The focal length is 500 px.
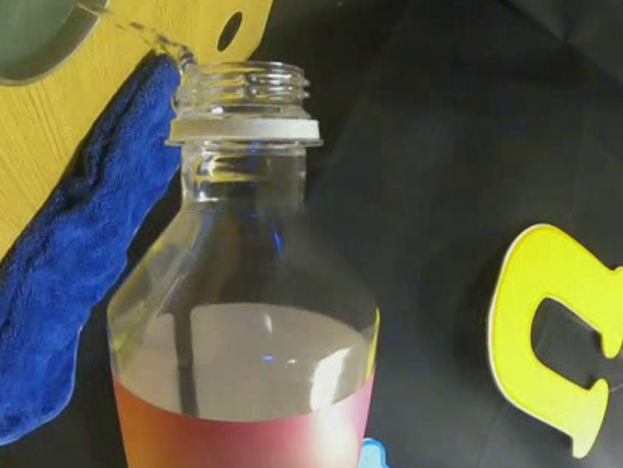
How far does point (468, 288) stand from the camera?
621 millimetres

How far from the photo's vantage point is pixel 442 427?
1.728 ft

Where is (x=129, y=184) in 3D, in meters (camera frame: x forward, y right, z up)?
(0.370, -0.147, 0.049)

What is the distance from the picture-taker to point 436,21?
0.60 meters

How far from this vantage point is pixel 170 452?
0.09 meters

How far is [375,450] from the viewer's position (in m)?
0.49

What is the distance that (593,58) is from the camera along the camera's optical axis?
614 mm

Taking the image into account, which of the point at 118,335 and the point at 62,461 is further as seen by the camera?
the point at 62,461

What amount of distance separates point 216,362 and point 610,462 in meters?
0.79

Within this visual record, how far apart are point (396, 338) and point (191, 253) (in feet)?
1.67

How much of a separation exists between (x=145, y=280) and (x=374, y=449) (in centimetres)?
49.5

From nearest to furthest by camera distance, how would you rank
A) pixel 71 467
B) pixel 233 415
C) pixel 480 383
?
pixel 233 415
pixel 71 467
pixel 480 383

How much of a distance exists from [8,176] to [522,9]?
699 millimetres

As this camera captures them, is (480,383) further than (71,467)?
Yes

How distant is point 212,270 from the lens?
90 millimetres

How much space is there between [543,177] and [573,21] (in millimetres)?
294

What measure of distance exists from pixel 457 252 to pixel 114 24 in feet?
1.75

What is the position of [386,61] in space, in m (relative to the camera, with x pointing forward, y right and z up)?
(0.616, 0.109, 0.269)

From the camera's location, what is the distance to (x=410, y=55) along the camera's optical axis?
614mm

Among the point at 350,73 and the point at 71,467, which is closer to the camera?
the point at 71,467

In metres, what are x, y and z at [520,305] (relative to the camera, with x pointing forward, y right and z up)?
(0.622, 0.298, -0.104)

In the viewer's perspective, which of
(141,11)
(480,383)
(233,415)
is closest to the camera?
(233,415)

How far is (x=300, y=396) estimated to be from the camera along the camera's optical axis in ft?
0.28
